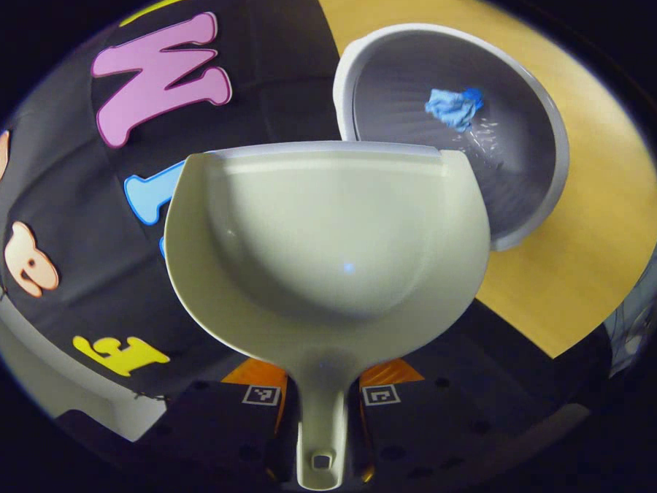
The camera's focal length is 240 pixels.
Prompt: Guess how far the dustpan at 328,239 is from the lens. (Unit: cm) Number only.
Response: 16.6

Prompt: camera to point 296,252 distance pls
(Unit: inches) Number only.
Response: 6.5

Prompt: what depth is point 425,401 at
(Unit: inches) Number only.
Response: 2.7

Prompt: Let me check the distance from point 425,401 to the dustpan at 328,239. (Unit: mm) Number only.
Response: 130

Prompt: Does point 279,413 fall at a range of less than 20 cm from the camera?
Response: Yes

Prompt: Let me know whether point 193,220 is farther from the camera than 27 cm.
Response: No

